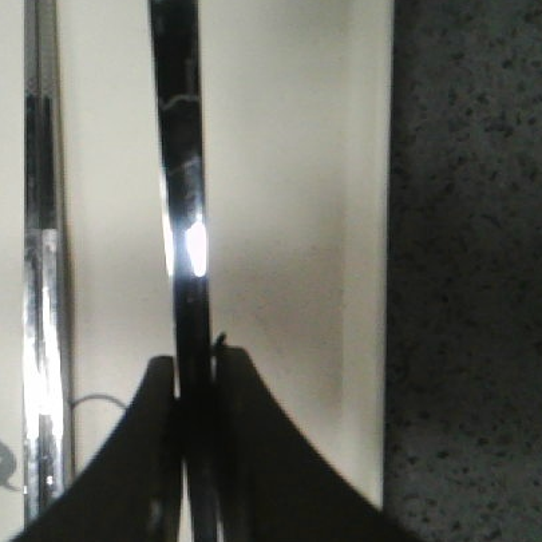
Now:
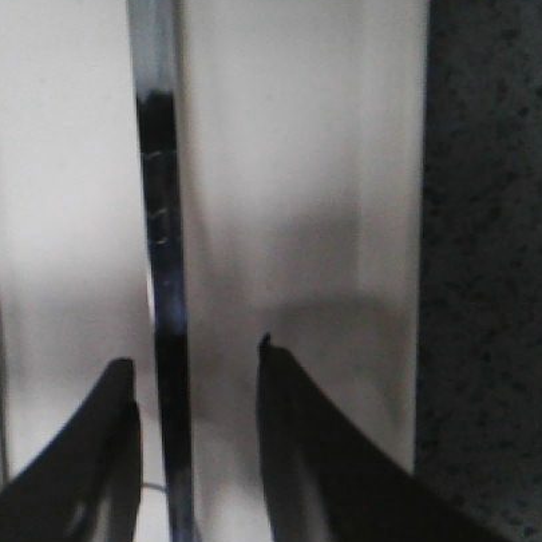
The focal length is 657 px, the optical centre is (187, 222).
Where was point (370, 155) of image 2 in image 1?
[354, 142]
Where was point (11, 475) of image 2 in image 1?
[75, 390]
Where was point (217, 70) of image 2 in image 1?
[243, 80]
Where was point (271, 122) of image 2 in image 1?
[281, 118]
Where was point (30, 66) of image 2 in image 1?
[105, 76]
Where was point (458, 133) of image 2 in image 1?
[420, 128]
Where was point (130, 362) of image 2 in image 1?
on the gripper
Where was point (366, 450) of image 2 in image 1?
on the gripper
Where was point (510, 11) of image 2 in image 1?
[457, 40]
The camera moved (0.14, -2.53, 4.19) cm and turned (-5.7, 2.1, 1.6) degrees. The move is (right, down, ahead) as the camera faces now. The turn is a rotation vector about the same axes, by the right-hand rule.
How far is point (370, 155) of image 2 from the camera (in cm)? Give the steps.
In image 1: (354, 142)
Lens distortion: small
With the camera's turn undone = (354, 142) rotated by (5.7, -2.1, -1.6) degrees = (328, 71)
Shift in y = 71 − 155 = -84 px
Pixels from centre = 71 − 222 = -151 px
Depth = (focal length × move down − pixels from centre × move ahead) / shift = (657 × (-2.53) − (-151) × 4.19) / (-84) = (-1662.21 − (-632.69)) / (-84) = -1029.52 / (-84) = 12.3 cm
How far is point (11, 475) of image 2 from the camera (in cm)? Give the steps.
In image 1: (75, 390)
Lens distortion: small
With the camera's turn undone = (75, 390) rotated by (5.7, -2.1, -1.6) degrees = (56, 326)
Shift in y = 326 − 475 = -149 px
Pixels from centre = 326 − 222 = 104 px
Depth = (focal length × move down − pixels from centre × move ahead) / shift = (657 × (-2.53) − 104 × 4.19) / (-149) = (-1662.21 − 435.76) / (-149) = -2097.97 / (-149) = 14.1 cm
